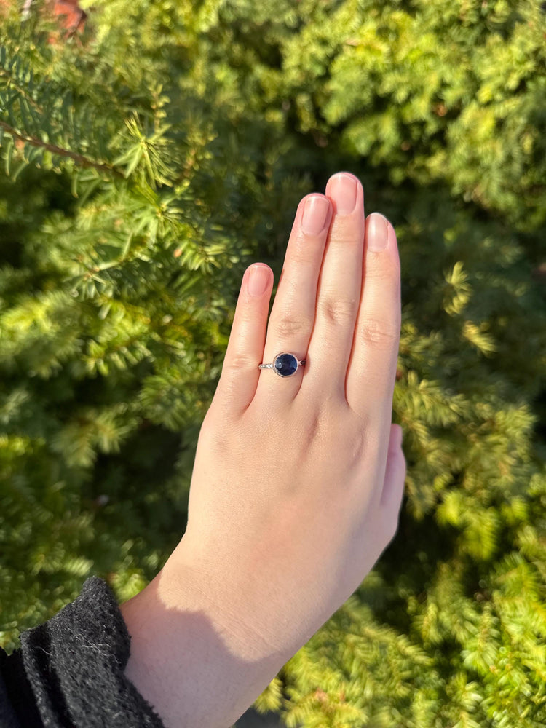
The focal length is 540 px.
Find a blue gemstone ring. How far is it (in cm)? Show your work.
Location: (284, 364)
Endpoints: (258, 367), (304, 362)
Size in the image = sqrt((304 - 258)^2 + (367 - 362)^2) = 46 px
Real size ≈ 1.8 cm
Distance = focal length * real size / size in the image = 540 * 1.8 / 46 = 21.1 cm
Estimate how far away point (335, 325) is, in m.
0.211
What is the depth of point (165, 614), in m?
0.183
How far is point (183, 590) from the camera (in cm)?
18.8
